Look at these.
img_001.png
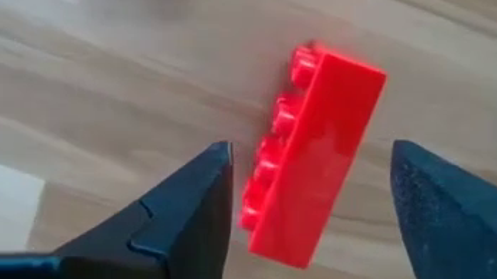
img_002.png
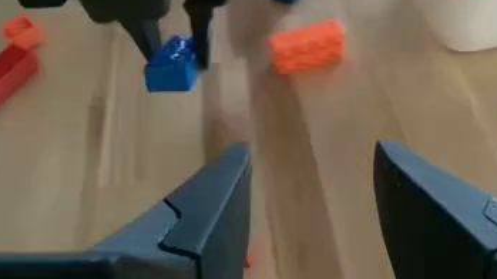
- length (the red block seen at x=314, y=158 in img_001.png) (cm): 6.5
